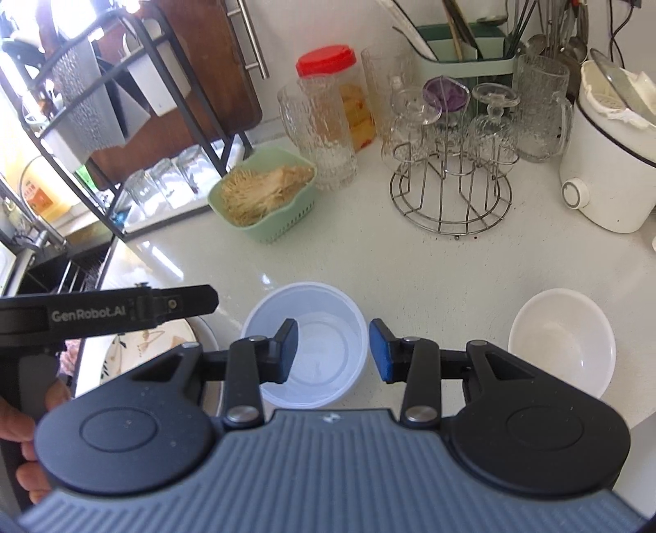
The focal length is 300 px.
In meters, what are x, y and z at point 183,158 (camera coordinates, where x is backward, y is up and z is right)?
(-0.455, 0.158, -0.253)

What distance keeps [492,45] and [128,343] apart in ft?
2.30

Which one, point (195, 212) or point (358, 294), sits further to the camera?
point (195, 212)

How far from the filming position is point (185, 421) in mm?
48

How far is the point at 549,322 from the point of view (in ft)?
0.80

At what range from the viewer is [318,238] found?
1.301 ft

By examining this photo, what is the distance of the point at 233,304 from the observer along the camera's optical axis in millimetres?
369

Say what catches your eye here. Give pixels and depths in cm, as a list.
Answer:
- plastic bowl (320,328): 30.6 cm
- white bowl (564,340): 23.5 cm
- floral plate (135,347): 33.1 cm

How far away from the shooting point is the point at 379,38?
407mm

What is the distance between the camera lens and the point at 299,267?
1.240 feet

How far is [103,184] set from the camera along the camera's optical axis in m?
0.49

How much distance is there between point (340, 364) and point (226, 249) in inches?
9.72

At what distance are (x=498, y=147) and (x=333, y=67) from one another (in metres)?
0.25

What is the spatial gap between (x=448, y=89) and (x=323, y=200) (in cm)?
23.4

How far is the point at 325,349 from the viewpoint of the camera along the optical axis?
29.6cm

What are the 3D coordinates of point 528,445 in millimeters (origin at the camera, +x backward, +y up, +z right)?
(-39, -36, 37)

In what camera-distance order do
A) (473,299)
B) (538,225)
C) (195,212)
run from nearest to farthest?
(473,299) < (538,225) < (195,212)

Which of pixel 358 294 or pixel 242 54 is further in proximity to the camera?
pixel 242 54
